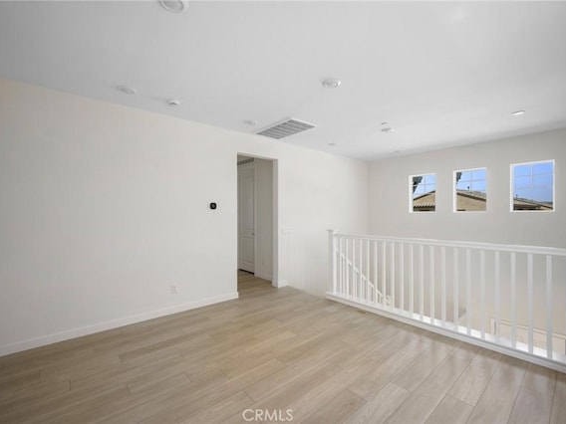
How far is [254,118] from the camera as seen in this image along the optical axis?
364 cm

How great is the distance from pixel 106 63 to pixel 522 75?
384cm

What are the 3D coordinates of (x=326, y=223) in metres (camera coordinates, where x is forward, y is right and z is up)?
(5.73, 0.96, -0.26)

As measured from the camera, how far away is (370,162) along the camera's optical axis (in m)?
6.83

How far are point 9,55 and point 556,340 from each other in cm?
873

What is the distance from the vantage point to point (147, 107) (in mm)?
3278

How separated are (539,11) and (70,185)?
430cm

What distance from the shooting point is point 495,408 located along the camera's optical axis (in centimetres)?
181

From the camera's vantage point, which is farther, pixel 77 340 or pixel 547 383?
pixel 77 340

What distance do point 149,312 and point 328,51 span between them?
357cm

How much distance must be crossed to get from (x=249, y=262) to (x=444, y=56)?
5.07 m

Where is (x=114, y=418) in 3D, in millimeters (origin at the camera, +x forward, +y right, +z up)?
(1775, -1136, -1395)

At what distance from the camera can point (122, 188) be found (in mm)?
3201

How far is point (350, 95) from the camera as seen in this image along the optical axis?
2.91m

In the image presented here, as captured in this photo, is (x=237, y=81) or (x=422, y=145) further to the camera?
(x=422, y=145)

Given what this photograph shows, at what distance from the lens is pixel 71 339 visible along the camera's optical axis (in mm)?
2861

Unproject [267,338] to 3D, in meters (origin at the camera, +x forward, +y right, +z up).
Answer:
(2.85, -0.16, -1.39)

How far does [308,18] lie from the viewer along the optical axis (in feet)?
5.82

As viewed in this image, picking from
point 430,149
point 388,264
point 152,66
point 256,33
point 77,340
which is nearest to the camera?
point 256,33

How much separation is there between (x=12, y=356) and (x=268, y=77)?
3.65m

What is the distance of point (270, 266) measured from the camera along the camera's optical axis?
210 inches

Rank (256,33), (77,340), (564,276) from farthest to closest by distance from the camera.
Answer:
1. (564,276)
2. (77,340)
3. (256,33)

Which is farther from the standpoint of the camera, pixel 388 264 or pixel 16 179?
pixel 388 264
